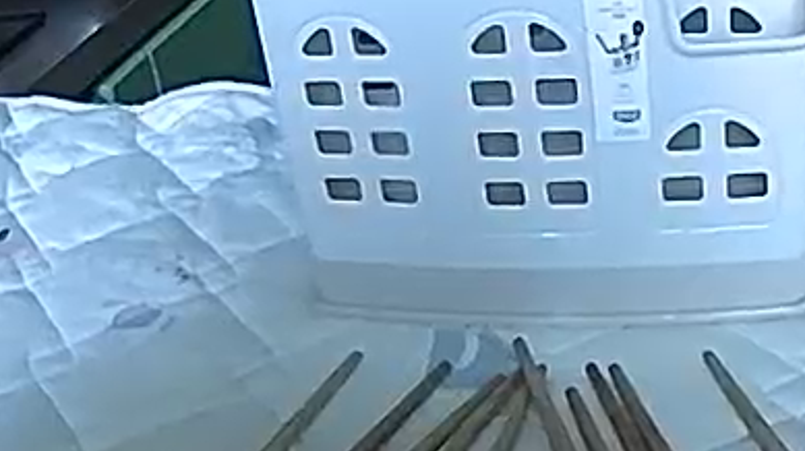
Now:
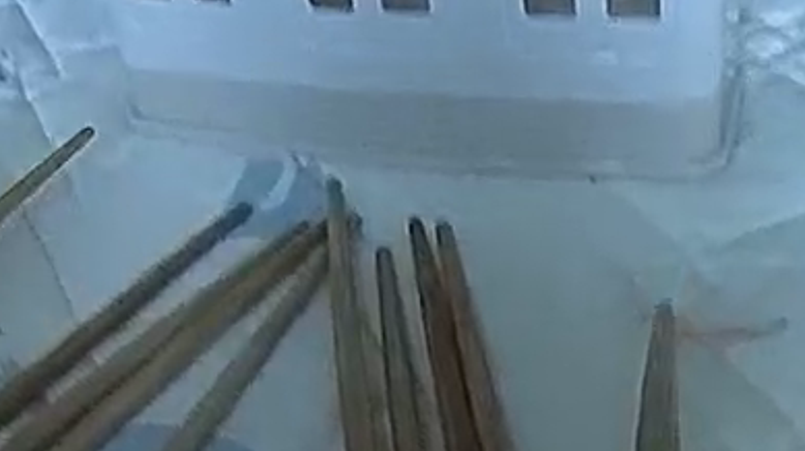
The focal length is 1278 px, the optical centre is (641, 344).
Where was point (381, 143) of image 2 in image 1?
[541, 308]
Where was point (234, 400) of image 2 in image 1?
out of view
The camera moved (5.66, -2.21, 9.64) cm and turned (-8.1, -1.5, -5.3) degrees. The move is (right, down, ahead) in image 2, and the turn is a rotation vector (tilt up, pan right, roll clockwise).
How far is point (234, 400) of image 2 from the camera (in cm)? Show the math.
In image 1: out of view, so can't triangulate
Estimated depth ≈ 29.6 cm
